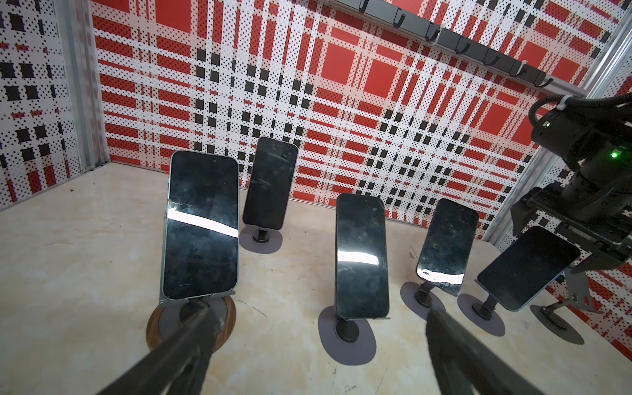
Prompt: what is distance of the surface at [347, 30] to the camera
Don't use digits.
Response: fifty-one centimetres

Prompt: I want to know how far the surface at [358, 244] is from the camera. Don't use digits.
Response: twenty-nine centimetres

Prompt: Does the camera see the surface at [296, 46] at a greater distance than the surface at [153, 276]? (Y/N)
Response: Y

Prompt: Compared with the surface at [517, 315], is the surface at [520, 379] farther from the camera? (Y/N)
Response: N

